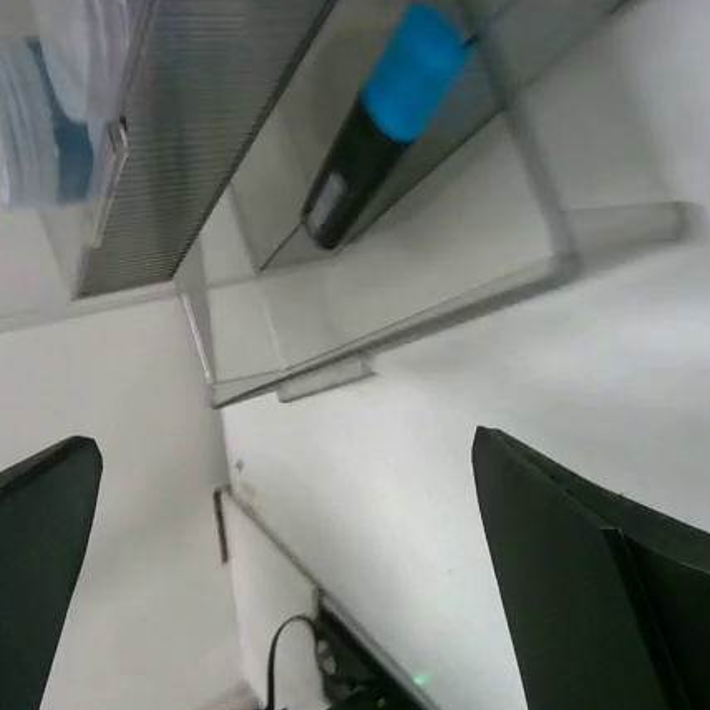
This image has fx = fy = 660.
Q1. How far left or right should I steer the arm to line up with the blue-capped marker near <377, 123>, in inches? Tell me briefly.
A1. Best guess: 1.1 in right.

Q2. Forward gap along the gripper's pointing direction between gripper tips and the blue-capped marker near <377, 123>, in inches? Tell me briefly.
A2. Still 4.5 in.

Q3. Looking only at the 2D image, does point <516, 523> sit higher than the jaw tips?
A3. No.

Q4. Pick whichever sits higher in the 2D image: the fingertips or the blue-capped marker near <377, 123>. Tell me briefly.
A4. The blue-capped marker near <377, 123> is higher in the 2D image.

